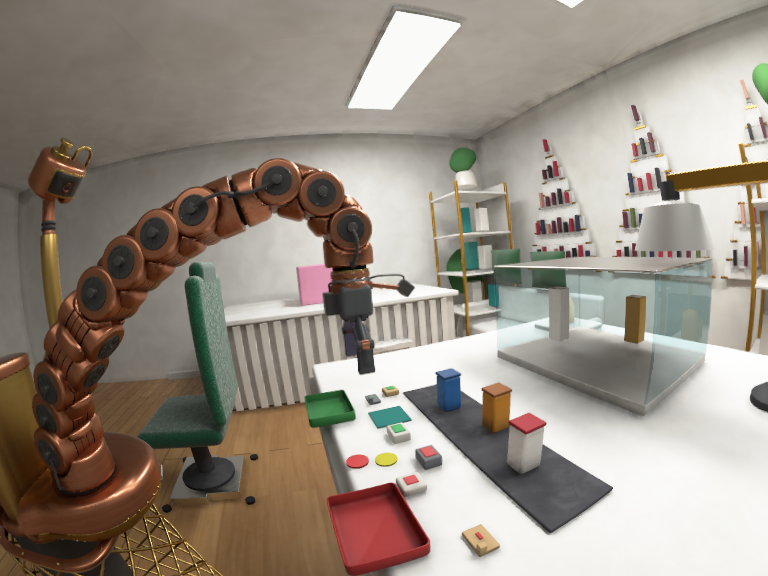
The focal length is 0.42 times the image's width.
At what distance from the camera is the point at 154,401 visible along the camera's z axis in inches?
110.71

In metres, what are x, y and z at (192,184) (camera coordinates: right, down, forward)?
(-2.448, -1.323, 3.534)

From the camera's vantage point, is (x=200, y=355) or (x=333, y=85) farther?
(x=333, y=85)

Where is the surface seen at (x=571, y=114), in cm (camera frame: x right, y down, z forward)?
(205.6, -190.3, 281.6)

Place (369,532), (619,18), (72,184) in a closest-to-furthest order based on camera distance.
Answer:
(369,532) < (72,184) < (619,18)

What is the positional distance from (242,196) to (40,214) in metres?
5.420

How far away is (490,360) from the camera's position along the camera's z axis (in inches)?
43.75

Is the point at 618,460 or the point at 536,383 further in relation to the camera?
the point at 536,383

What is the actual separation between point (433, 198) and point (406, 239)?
738 mm

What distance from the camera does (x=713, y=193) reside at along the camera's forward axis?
154.2 cm

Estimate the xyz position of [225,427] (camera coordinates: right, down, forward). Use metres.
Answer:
(-0.840, 0.739, 1.481)

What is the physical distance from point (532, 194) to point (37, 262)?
7.020m

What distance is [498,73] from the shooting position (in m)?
2.592

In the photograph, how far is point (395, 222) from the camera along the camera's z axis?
437.1 cm

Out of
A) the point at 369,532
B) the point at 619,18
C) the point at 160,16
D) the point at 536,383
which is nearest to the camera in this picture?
the point at 369,532

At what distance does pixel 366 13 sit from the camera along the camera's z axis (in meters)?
1.697

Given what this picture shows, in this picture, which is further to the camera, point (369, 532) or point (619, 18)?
point (619, 18)

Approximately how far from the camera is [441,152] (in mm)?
4508

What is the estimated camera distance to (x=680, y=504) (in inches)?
10.76

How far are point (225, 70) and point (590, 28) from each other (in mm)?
3014

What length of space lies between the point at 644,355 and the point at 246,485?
6.924 feet

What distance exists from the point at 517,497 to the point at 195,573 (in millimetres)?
1490

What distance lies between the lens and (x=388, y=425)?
0.735 m
